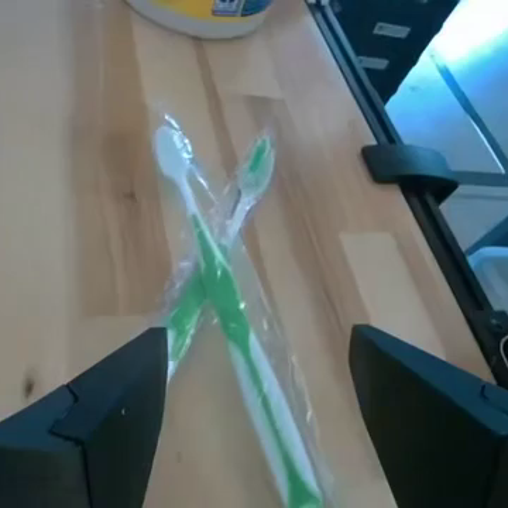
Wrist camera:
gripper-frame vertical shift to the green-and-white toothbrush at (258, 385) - 5 cm down
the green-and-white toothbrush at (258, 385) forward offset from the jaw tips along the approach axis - 5 cm
